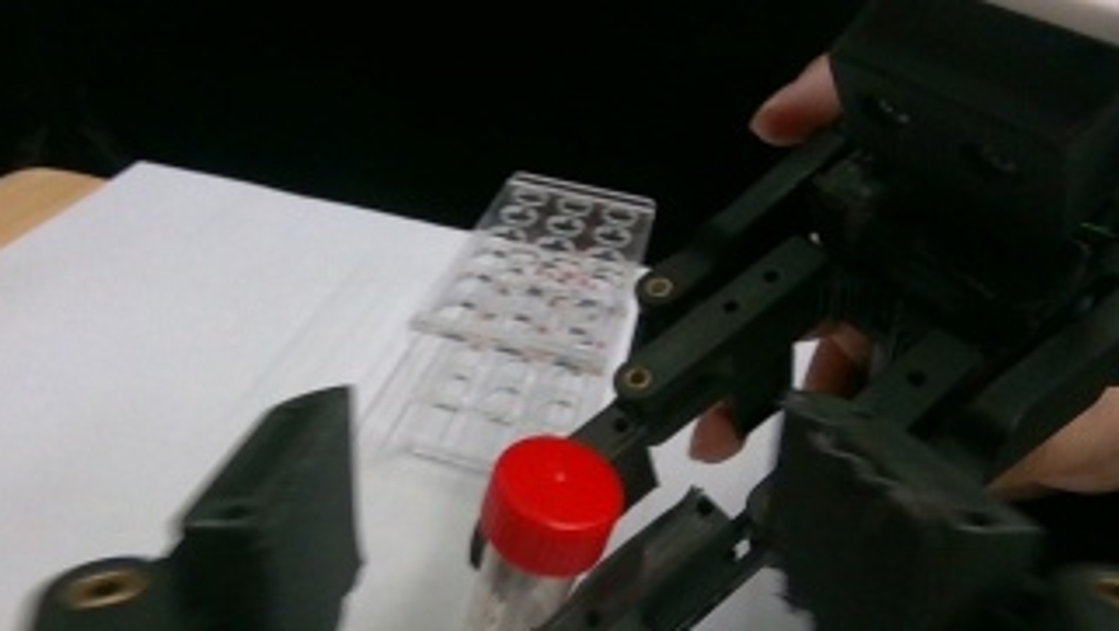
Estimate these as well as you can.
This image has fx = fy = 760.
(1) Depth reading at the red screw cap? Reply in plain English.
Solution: I'd say 11.9 centimeters.
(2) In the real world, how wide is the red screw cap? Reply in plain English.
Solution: 2.0 centimeters
